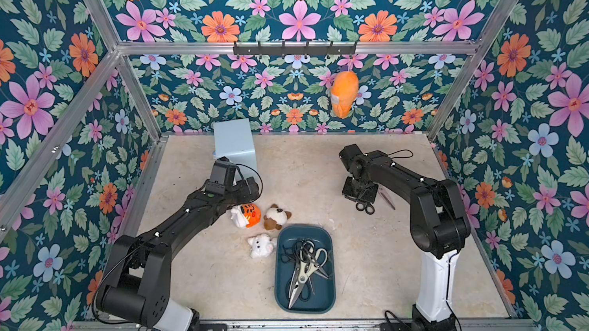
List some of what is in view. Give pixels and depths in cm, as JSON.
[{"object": "brown dog plush toy", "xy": [275, 217], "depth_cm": 94.6}, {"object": "orange hanging plush toy", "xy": [345, 85], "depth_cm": 98.5}, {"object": "white plush toy", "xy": [262, 245], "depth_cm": 87.9}]
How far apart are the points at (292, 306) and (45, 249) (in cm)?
64.5
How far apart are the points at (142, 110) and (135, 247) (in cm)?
83.2
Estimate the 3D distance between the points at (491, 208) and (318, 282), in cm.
61.4
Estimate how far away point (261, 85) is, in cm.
109.1
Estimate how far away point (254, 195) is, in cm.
83.6
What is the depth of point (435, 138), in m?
1.25
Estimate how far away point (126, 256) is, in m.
0.45
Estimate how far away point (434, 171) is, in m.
1.11
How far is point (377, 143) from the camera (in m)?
1.22
